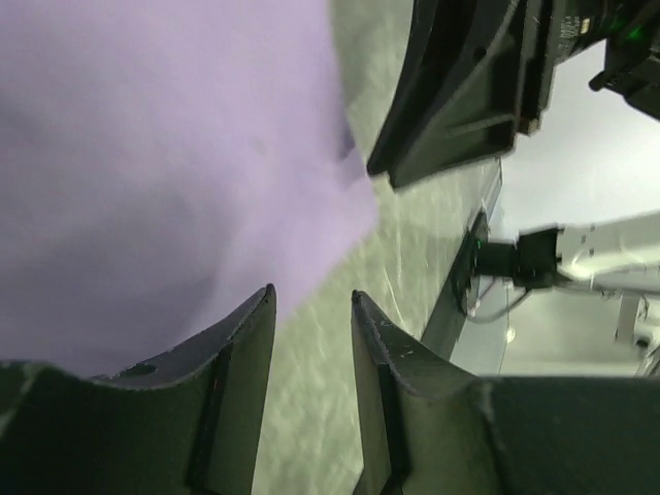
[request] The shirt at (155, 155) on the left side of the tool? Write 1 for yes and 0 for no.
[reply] 1
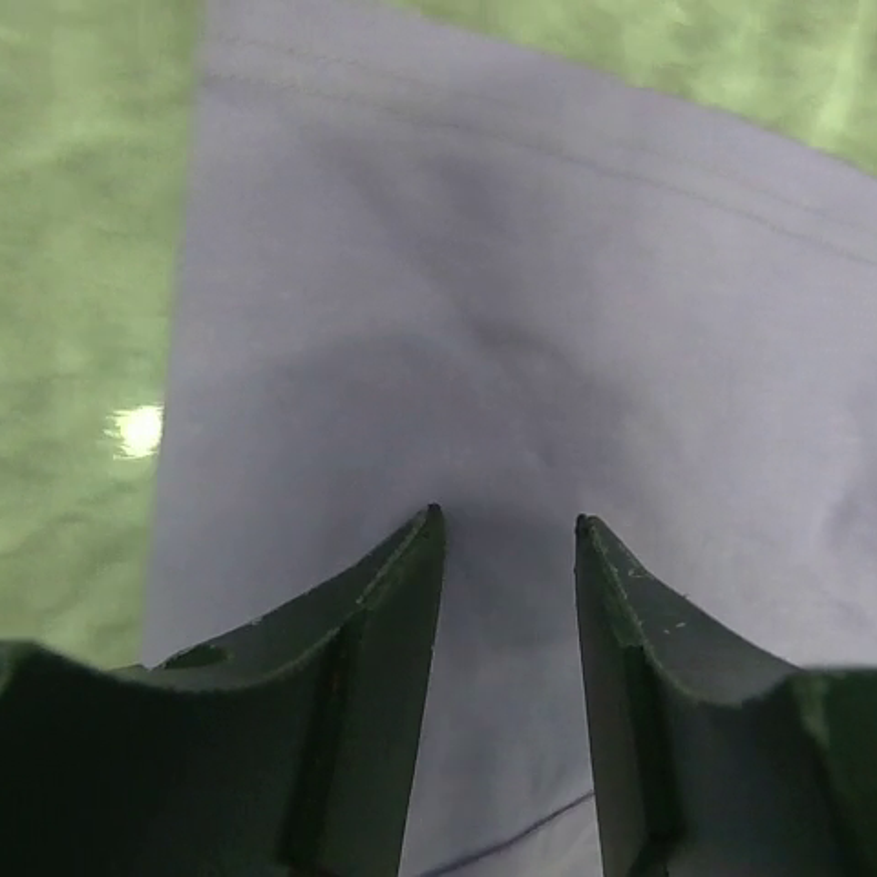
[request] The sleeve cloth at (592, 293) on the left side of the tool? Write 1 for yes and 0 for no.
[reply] 0
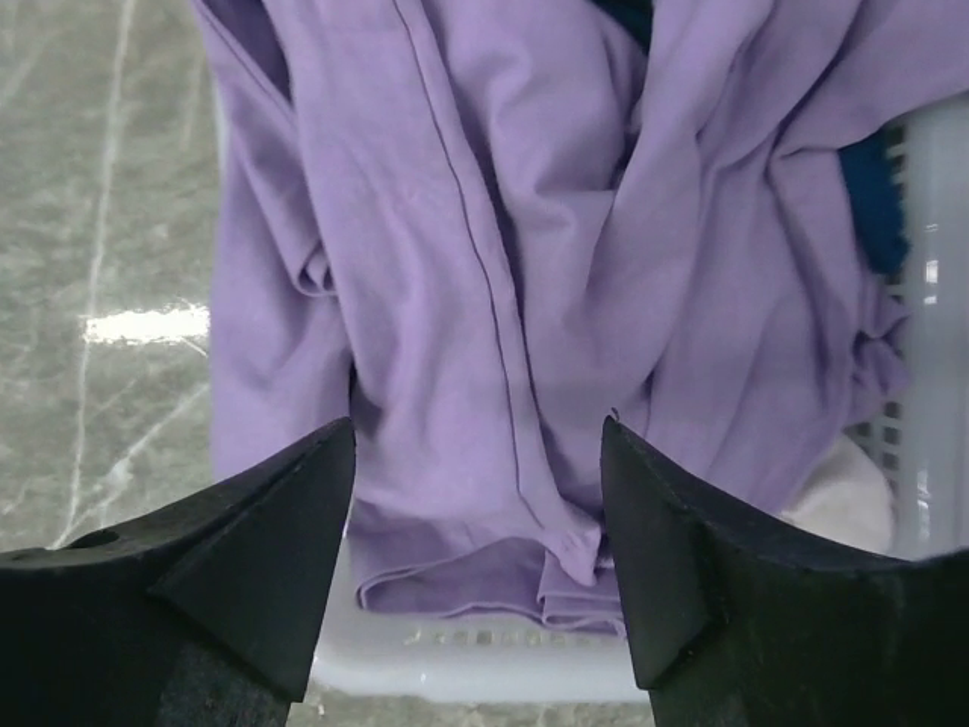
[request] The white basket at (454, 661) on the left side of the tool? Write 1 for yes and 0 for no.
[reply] 1
